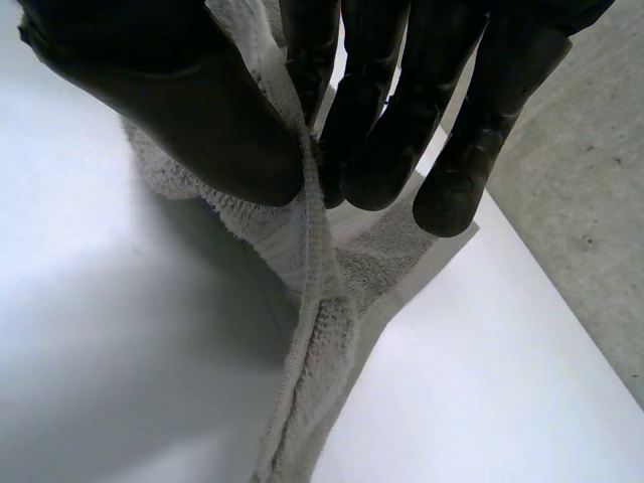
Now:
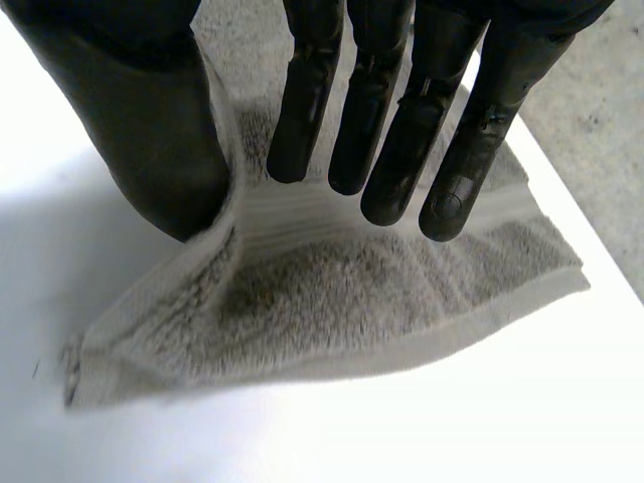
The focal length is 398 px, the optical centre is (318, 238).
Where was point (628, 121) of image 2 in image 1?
[621, 242]
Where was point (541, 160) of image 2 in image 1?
[538, 276]
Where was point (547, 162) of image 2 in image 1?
[545, 278]
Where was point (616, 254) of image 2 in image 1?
[626, 377]
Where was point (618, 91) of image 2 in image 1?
[608, 213]
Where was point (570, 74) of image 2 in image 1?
[560, 195]
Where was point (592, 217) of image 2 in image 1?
[596, 337]
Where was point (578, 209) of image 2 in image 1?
[580, 328]
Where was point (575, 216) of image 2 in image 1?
[576, 336]
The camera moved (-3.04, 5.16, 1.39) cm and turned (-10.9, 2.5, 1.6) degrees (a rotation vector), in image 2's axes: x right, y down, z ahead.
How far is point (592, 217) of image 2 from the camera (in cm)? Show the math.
Same point in image 1: (596, 337)
Lens distortion: small
Corrected for the turn = (596, 337) rotated by (10.9, -2.5, -1.6) degrees = (566, 251)
Shift in y = 251 - 217 = 34 px
Pixels from centre = 251 - 238 = 13 px
Depth = (focal length × move down - pixels from centre × move ahead) / shift = (398 × 5.16 - 13 × 1.39) / 34 = (2053.68 - 18.07) / 34 = 2035.61 / 34 = 59.9 cm
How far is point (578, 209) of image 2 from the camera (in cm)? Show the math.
Same point in image 1: (580, 328)
Lens distortion: small
Corrected for the turn = (580, 328) rotated by (10.9, -2.5, -1.6) degrees = (552, 243)
Shift in y = 243 - 209 = 34 px
Pixels from centre = 243 - 238 = 5 px
Depth = (focal length × move down - pixels from centre × move ahead) / shift = (398 × 5.16 - 5 × 1.39) / 34 = (2053.68 - 6.95) / 34 = 2046.73 / 34 = 60.2 cm
